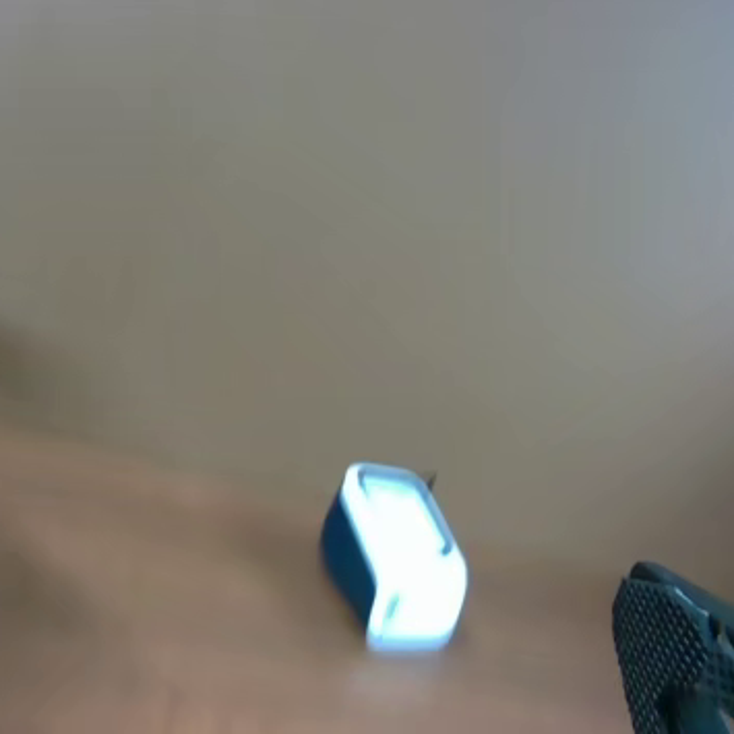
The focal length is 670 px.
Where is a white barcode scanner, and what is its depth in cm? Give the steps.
Position in the image: (395, 565)
Opposite edges: (347, 467), (438, 648)
Span in the image = √((438 - 347)² + (648 - 467)²) = 203 px
Real span ≈ 15.8 cm
Depth = focal length · real span / span in the image = 670 · 15.8 / 203 = 52.1 cm
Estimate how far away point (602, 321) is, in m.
0.677
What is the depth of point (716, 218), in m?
0.660
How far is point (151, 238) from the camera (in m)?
0.579
